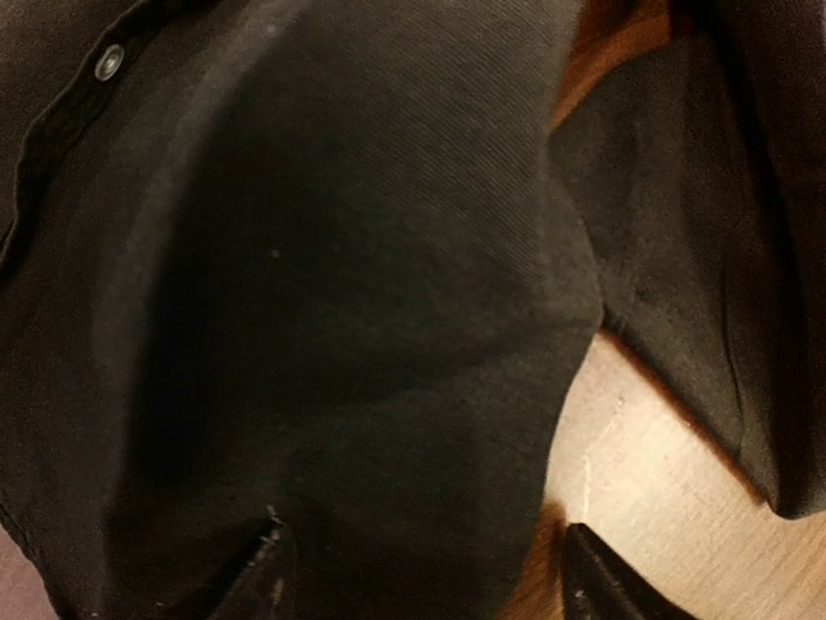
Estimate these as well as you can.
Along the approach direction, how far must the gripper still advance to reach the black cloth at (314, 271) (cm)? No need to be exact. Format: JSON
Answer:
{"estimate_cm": 2}
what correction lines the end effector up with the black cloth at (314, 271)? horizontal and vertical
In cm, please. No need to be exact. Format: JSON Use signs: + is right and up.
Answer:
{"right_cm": -2, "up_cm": 6}
